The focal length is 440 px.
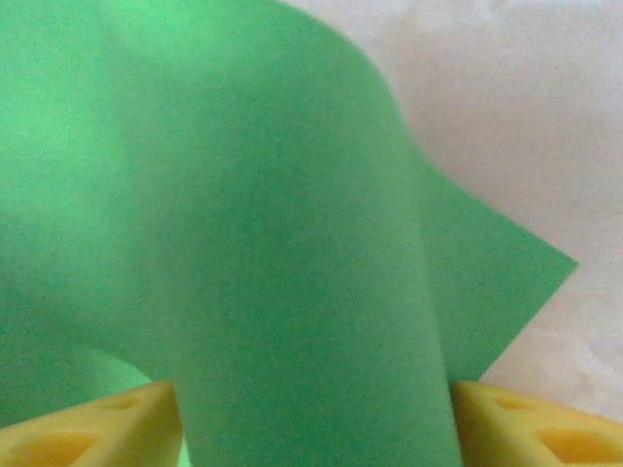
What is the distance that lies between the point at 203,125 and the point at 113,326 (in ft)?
0.173

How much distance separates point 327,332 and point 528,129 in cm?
5.0

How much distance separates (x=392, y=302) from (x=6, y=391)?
0.331 ft

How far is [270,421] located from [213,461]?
1.4cm

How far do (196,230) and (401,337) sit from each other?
4.0cm

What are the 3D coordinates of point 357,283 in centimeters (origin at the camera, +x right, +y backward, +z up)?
(0.8, -7.3, -0.8)

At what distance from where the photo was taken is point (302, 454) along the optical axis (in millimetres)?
68

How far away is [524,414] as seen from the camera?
0.242ft

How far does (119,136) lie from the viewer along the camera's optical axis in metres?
0.086

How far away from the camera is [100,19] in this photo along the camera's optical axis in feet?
0.264

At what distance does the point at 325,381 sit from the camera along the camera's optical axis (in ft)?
0.229

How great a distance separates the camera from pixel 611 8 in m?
0.070

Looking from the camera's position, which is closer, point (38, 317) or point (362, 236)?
point (362, 236)

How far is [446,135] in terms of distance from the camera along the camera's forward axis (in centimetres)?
8.0

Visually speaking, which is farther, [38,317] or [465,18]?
[38,317]

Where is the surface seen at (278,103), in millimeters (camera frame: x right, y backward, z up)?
(-6, -73, 22)

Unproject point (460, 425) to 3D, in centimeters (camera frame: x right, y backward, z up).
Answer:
(3.0, -8.7, -3.9)

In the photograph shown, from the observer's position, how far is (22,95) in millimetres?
88

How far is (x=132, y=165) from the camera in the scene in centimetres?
8.7

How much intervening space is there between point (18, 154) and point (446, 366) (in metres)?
0.099

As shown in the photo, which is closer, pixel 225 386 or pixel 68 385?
pixel 225 386
